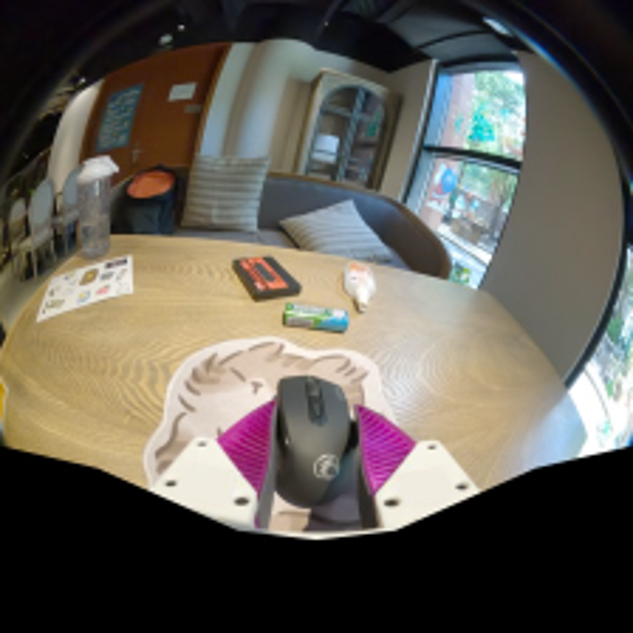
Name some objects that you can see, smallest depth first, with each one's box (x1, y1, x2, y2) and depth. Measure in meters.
- beige mouse pad: [144, 336, 396, 531]; 0.229 m
- black red cassette tape: [232, 257, 302, 300]; 0.385 m
- white glue bottle: [345, 260, 376, 314]; 0.431 m
- black bag: [113, 164, 178, 235]; 0.865 m
- striped pillow: [181, 155, 268, 232]; 1.089 m
- striped pillow: [280, 201, 393, 263]; 1.193 m
- gray sofa: [113, 170, 449, 280]; 1.283 m
- wooden glass cabinet: [297, 71, 398, 189]; 1.680 m

